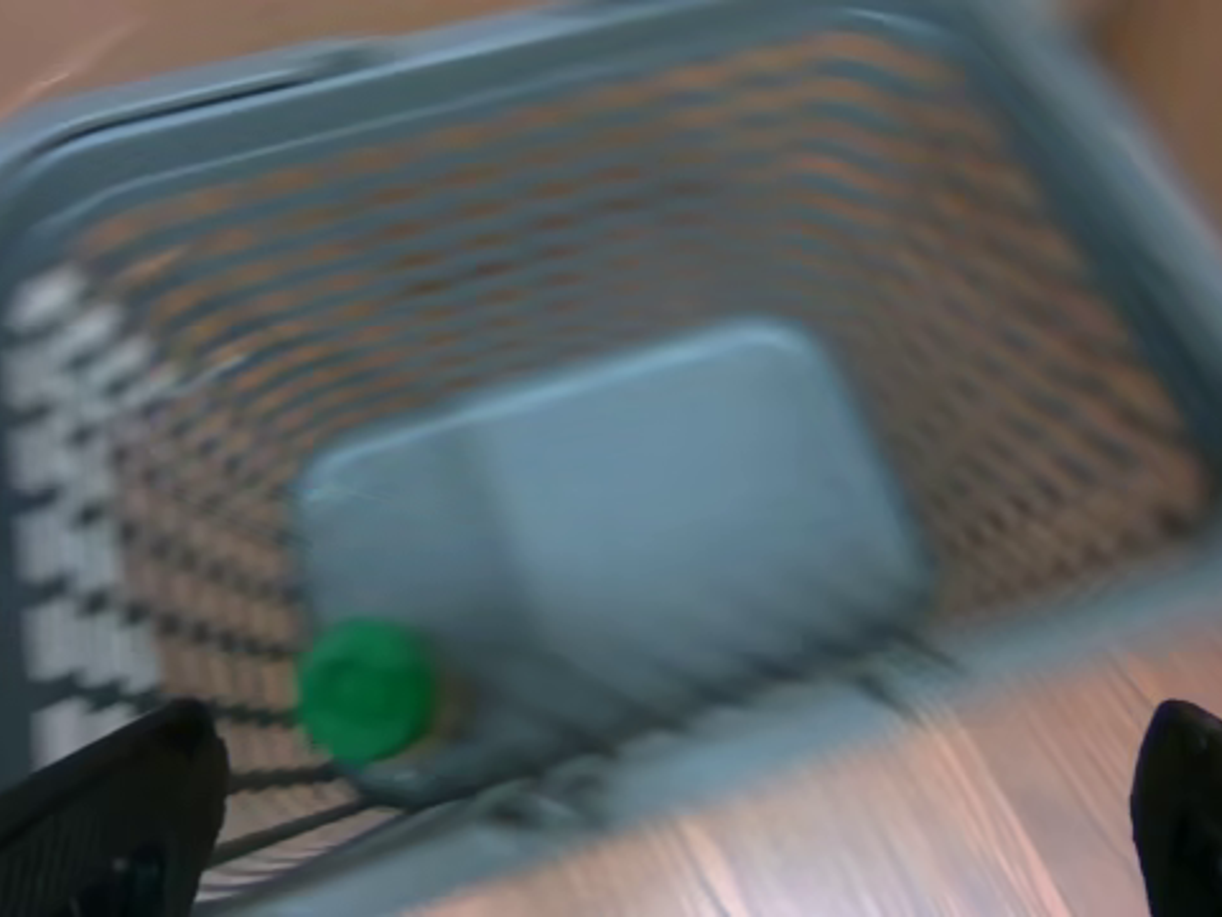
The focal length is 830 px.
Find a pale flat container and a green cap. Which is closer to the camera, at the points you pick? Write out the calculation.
Pale flat container: at (614, 520), depth ≈ 50.6 cm
Green cap: at (370, 686), depth ≈ 38.5 cm
Depths: 38.5 < 50.6
Answer: green cap
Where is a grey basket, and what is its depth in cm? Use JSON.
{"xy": [589, 54], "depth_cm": 34.0}
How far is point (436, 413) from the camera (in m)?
0.52
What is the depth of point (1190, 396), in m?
0.28
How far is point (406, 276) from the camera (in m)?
0.42
